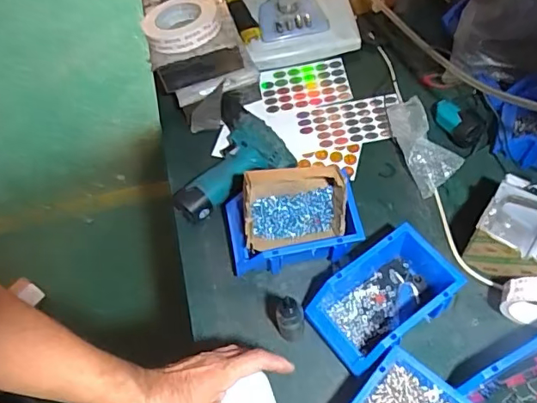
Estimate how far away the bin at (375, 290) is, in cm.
69.0
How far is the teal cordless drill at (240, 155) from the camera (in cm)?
85.7
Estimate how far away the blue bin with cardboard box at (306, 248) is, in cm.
73.8
